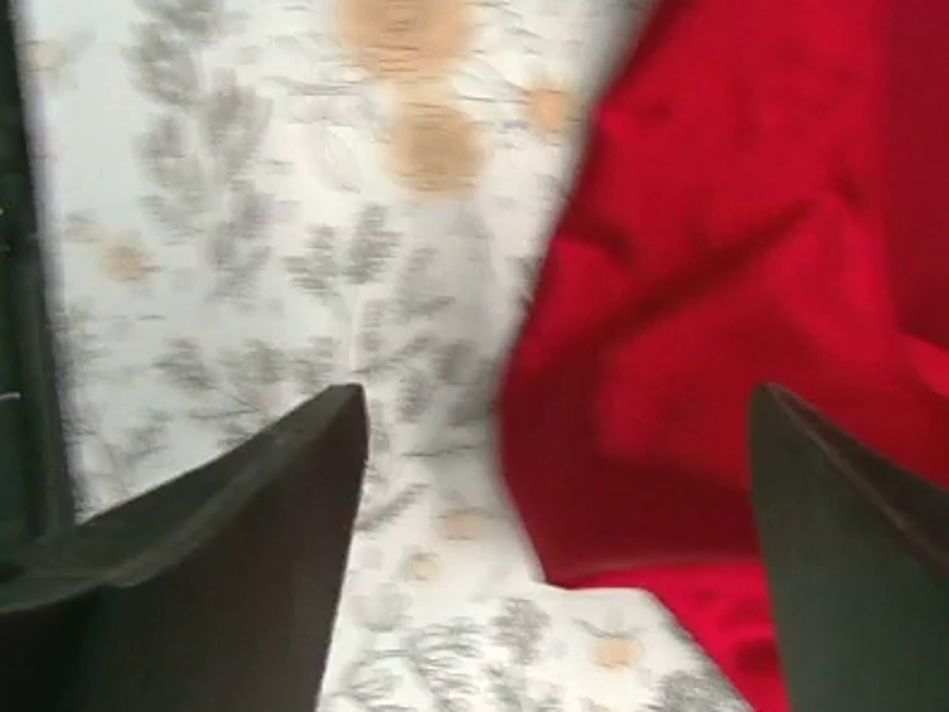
Input: Where along the depth axis is the cloth at (845, 192), counting from the camera in cm? Number only.
Output: 30.4
Input: Do I correct left or right to get aligned with the cloth at (845, 192)?
Output: right
